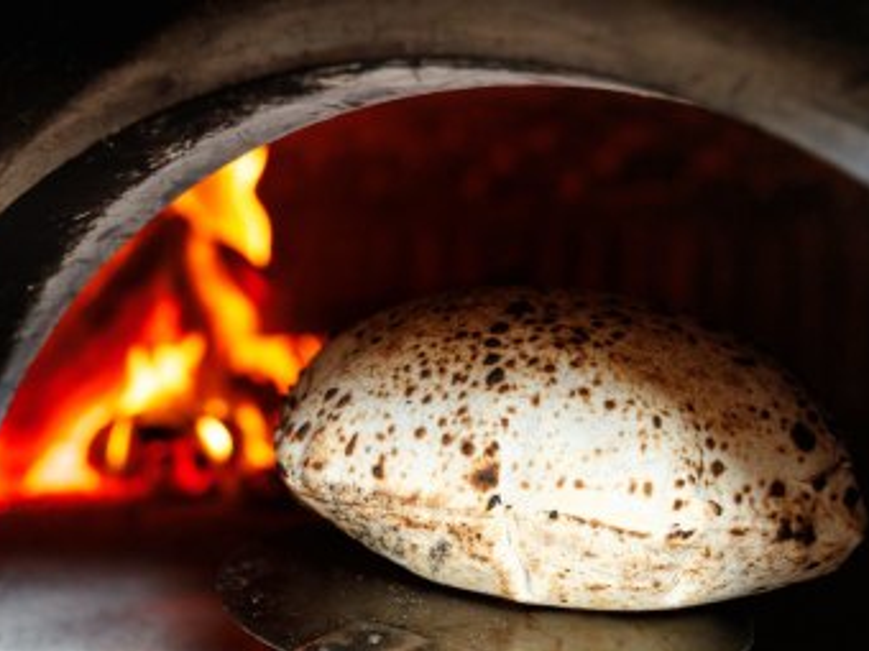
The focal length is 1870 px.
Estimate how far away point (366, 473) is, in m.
0.690
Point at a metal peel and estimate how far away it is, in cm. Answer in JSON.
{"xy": [328, 644], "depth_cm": 64.8}
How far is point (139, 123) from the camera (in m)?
0.643
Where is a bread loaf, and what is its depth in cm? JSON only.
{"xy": [568, 453], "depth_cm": 66.2}
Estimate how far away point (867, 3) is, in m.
0.549
